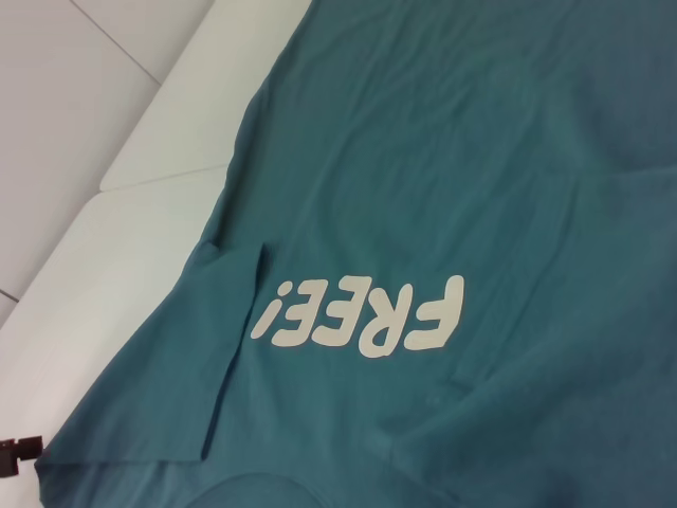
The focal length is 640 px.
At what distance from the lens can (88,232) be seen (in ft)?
2.70

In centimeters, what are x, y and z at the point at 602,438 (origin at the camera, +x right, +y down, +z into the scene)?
(10.5, 7.4, 26.3)

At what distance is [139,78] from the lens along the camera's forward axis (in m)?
0.99

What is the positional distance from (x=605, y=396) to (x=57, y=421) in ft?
1.60

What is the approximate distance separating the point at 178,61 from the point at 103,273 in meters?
0.44

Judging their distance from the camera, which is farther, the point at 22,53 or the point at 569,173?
the point at 22,53

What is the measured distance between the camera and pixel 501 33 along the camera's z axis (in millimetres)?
490

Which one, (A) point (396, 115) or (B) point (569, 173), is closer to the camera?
(B) point (569, 173)

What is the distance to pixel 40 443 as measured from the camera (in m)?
0.53

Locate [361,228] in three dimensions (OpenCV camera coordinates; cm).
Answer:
(1.2, -2.1, 45.8)

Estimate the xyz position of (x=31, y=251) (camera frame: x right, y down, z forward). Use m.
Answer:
(-0.424, -0.008, 0.877)

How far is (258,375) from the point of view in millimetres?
434

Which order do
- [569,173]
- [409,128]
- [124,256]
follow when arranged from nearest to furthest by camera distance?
[569,173] → [409,128] → [124,256]

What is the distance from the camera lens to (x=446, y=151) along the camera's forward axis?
1.467ft

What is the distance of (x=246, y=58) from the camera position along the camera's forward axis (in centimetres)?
82.3

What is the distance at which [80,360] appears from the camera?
0.62 metres

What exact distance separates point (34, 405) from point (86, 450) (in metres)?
0.15

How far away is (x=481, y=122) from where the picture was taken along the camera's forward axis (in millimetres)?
441

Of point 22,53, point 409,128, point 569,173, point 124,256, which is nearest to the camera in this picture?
point 569,173

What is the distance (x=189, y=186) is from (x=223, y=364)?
0.968 ft

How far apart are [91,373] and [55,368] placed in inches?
3.12

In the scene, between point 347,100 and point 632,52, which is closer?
point 632,52

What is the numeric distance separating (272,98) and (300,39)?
0.330ft
